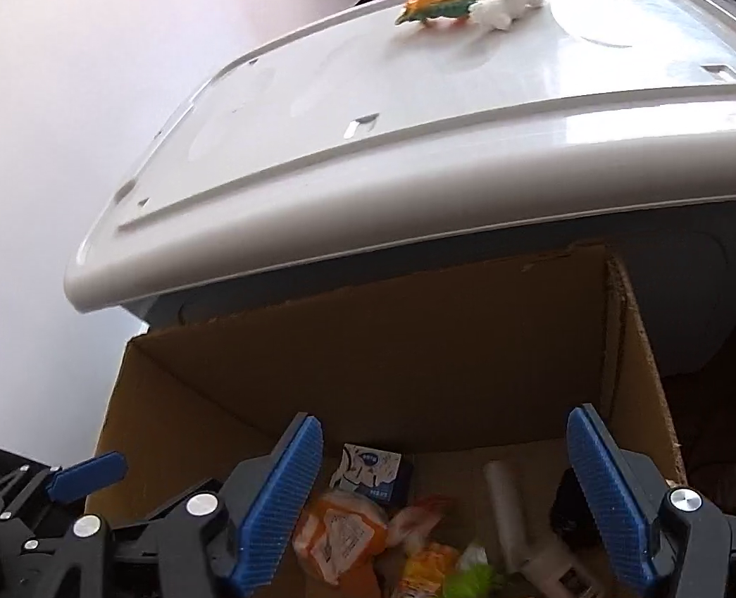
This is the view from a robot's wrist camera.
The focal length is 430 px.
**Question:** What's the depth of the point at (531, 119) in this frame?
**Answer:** Around 19.7 cm.

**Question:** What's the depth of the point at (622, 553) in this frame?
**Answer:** Around 6.2 cm.

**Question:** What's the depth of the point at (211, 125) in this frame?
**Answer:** Around 40.2 cm.

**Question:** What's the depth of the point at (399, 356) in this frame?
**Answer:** Around 28.8 cm.

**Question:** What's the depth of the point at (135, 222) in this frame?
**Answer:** Around 32.7 cm.

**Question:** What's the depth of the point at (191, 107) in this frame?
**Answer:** Around 49.3 cm.

